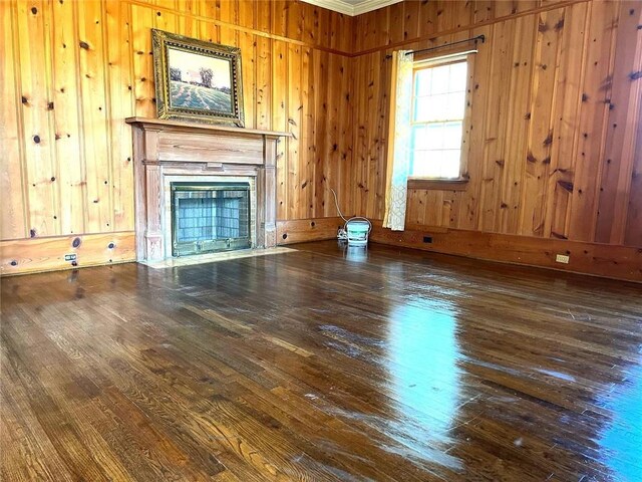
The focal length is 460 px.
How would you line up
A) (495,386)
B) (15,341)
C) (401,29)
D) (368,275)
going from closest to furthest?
(495,386)
(15,341)
(368,275)
(401,29)

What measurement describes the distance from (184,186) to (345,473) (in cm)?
410

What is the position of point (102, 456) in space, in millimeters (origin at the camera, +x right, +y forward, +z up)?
(-714, 1502, -704)

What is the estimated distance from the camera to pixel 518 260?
16.6ft

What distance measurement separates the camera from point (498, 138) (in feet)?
17.0

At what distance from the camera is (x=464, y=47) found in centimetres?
538

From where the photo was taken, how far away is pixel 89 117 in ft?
14.4

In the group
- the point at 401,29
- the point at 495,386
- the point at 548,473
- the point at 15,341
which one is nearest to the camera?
the point at 548,473

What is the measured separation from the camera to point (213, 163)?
516 cm

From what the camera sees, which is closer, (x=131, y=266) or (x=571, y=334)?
(x=571, y=334)

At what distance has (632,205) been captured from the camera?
429 centimetres

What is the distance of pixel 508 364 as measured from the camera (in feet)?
7.61

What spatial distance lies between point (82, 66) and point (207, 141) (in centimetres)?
135

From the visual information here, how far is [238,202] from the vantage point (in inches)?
221

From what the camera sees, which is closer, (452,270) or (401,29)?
(452,270)

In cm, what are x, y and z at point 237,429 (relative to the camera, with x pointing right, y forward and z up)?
(-31, 168, -69)

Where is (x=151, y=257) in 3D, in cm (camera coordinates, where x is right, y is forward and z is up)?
(-177, 481, -17)

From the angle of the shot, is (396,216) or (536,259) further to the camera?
(396,216)

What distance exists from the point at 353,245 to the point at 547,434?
452cm

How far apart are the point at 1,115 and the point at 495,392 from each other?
430cm

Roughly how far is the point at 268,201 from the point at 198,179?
97 centimetres

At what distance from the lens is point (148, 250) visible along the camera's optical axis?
480 cm

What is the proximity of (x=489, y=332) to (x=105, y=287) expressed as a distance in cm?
288
